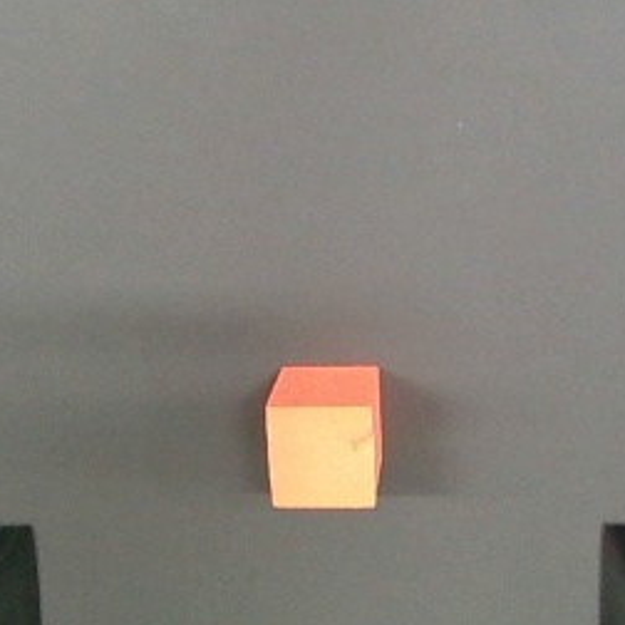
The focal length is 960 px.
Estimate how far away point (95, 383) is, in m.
0.60
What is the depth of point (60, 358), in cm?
59.8
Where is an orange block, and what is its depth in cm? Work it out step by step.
Location: (321, 415)
Edges: (323, 368), (323, 507)
Size in the image = 507 - 368 = 139 px
Physical size ≈ 8.0 cm
Distance from the camera = focal length × physical size / size in the image = 960 × 8.0 / 139 = 55.3 cm
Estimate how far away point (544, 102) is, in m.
0.54
